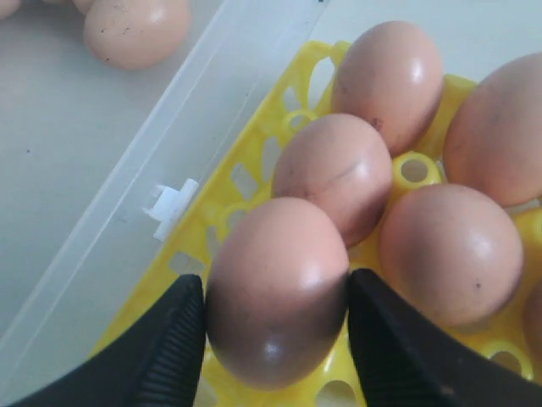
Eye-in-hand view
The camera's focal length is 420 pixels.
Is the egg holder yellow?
Yes, the holder is yellow.

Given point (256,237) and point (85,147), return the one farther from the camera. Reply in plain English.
Out of point (256,237) and point (85,147), the one further from the camera is point (85,147).

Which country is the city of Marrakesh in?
Morocco

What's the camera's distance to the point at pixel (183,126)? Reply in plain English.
The camera depth at the point at pixel (183,126) is 0.236 m.

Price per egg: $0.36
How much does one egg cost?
One egg costs $0.36.

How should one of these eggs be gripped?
Gently, without squeezing hard.

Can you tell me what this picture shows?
Two dark gripper fingers are at an egg over a yellow holder with other brown eggs in it, and more eggs lie on a pale surface at the upper left.

